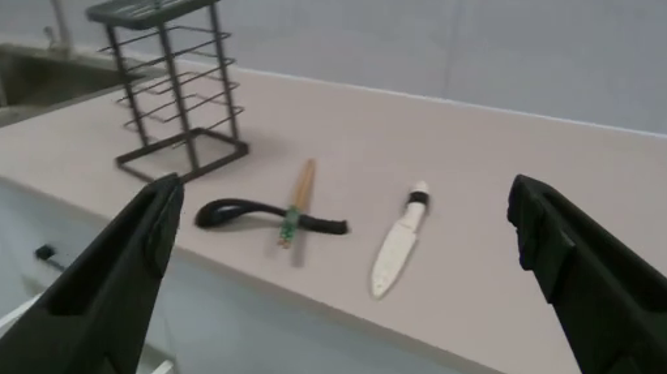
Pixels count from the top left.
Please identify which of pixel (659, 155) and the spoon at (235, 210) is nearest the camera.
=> The spoon at (235, 210).
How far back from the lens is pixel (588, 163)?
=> 62.0 cm.
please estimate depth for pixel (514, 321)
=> 35.0 cm.
